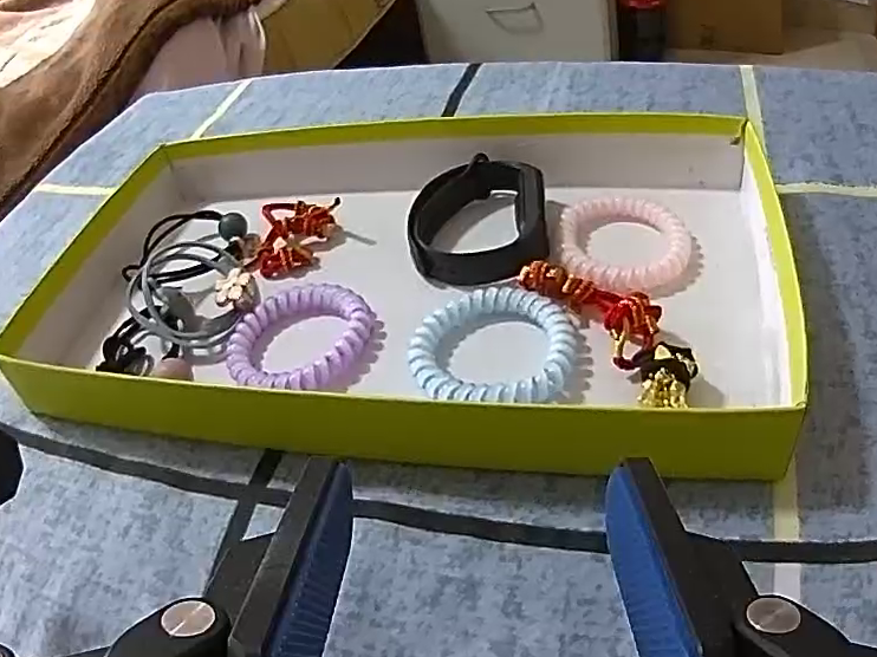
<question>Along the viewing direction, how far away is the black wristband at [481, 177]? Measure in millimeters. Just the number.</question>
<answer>300</answer>
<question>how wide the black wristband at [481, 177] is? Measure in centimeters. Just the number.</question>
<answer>5.4</answer>
